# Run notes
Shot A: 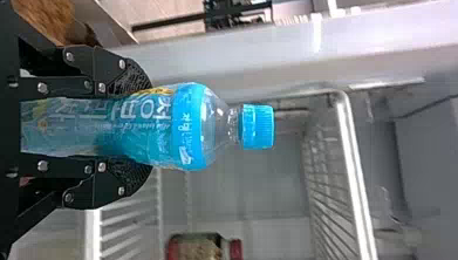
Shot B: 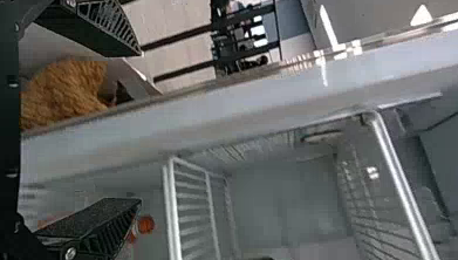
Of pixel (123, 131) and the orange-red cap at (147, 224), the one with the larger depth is the orange-red cap at (147, 224).
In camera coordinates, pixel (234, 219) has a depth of 25.6 inches.
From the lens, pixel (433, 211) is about 11.0 inches away.
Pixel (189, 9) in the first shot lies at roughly 107.7 inches from the camera.
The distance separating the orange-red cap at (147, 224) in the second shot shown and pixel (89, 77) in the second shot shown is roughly 36.5 inches.
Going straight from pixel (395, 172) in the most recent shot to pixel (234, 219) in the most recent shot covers 17.4 inches.
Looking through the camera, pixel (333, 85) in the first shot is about 11.3 inches away.
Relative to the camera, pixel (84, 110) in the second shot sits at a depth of 43.5 inches.
